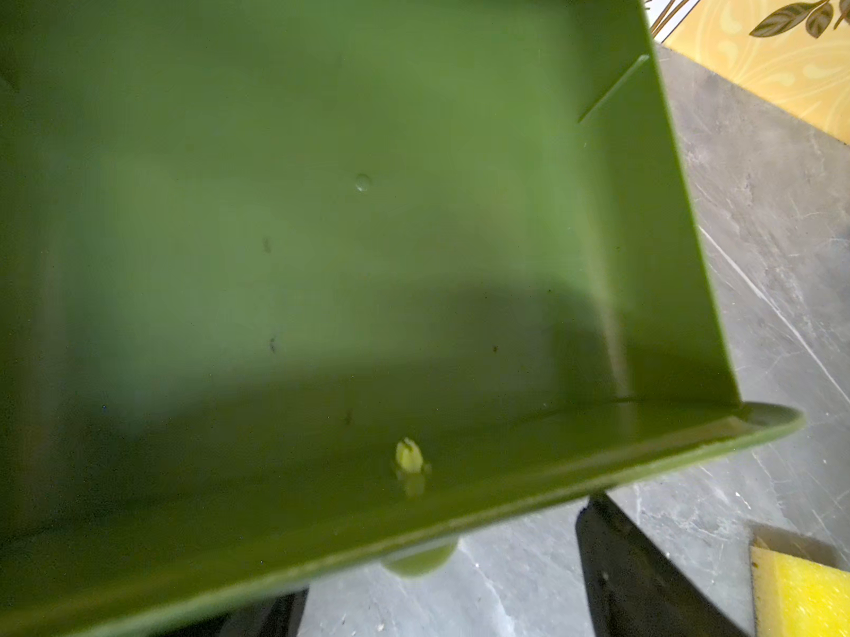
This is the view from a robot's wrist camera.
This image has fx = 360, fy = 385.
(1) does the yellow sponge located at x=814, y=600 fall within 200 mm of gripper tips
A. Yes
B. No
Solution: B
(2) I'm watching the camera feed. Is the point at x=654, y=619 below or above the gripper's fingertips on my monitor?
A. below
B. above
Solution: A
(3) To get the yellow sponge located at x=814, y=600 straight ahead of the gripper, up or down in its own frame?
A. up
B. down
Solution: B
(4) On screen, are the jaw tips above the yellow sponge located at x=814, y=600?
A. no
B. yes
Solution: B
